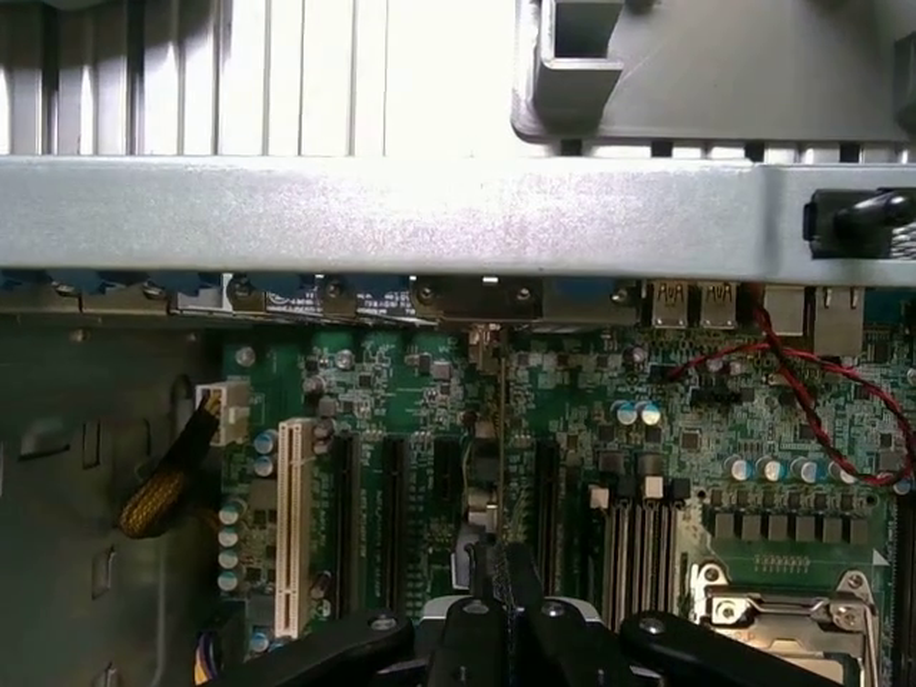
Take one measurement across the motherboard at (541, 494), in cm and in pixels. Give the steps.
True span ≈ 27.5 cm
Opposite edges: (222, 479), (895, 511)
Span in the image = √((895 − 222)² + (511 − 479)²) = 674 px
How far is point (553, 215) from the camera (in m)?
0.078
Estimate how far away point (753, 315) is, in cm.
20.5
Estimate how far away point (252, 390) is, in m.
0.236
